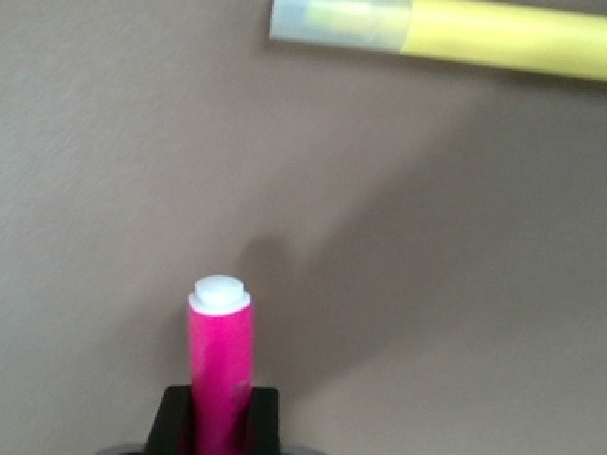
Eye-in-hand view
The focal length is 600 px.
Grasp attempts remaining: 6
Question: What is the distance between the camera and point (108, 231) (cm)?
Answer: Approximately 17.3cm

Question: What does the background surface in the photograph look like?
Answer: Plain, greyish-brown surface

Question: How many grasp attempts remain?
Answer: 6 grasp attempts

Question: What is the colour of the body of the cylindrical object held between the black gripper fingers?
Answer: Bright pink

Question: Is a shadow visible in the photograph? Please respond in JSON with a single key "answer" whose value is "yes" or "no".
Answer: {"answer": "yes"}

